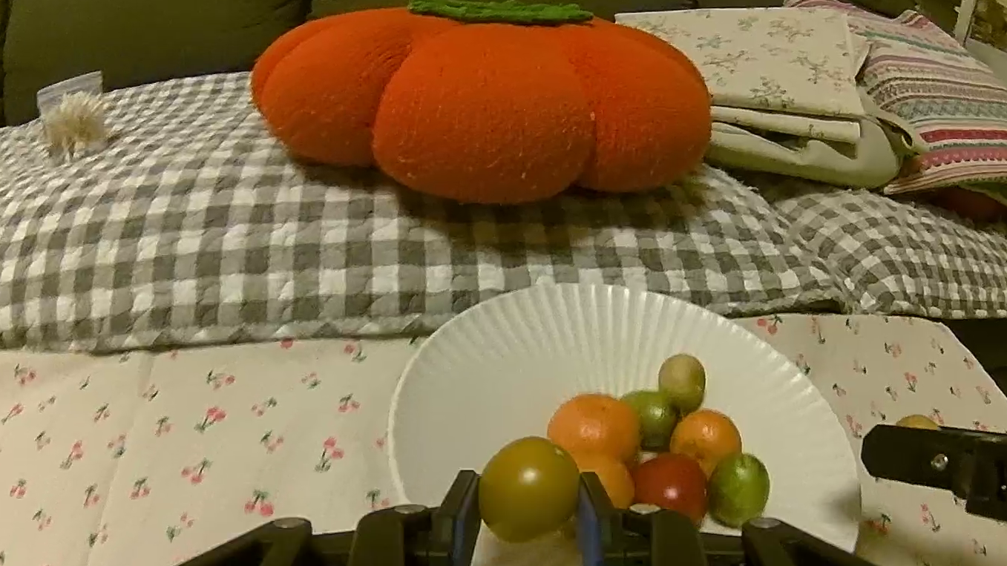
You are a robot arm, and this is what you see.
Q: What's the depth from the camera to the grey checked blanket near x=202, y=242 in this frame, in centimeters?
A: 28.7 cm
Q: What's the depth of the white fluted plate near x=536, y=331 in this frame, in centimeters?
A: 28.9 cm
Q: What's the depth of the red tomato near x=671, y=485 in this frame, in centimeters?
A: 21.8 cm
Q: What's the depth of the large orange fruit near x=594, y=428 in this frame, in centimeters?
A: 23.2 cm
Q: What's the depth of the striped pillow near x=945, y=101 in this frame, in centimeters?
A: 46.8 cm
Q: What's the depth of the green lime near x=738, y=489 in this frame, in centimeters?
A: 21.1 cm
